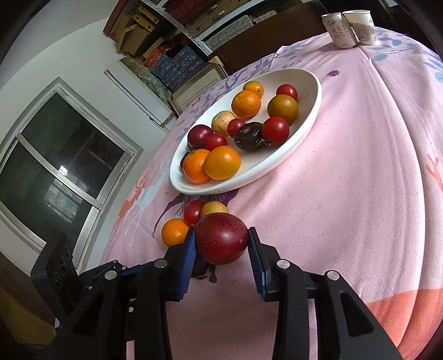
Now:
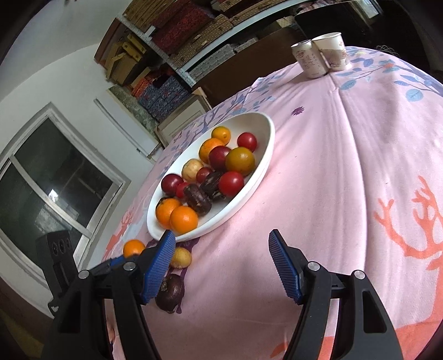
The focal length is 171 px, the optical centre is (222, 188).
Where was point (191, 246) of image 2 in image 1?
[227, 200]
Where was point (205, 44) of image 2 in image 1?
[222, 14]
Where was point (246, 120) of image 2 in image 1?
[282, 75]
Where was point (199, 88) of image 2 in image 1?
[216, 56]
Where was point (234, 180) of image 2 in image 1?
[280, 125]
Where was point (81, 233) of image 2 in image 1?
[91, 204]
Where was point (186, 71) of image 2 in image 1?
[202, 40]
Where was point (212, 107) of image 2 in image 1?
[229, 76]
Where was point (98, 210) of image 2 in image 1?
[109, 180]
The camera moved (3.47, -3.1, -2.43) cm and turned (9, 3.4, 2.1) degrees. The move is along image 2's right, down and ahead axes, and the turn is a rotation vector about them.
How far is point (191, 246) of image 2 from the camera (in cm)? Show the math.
Same point in image 1: (227, 200)
Lens distortion: small
Without the rotation = (227, 200) rotated by (-9, -3.4, -2.1) degrees = (218, 228)
Parallax in x = 218 - 191 = 27 px
Pixels from centre = 218 - 222 = -4 px
Depth = (focal length · move right - pixels from centre · move ahead) / parallax = (171 · 3.47 - (-4) · (-2.43)) / 27 = (593.37 - 9.72) / 27 = 583.65 / 27 = 21.6 cm
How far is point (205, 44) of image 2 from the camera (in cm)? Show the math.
Same point in image 1: (222, 14)
Lens distortion: too large to triangulate
Depth ≈ 86.4 cm
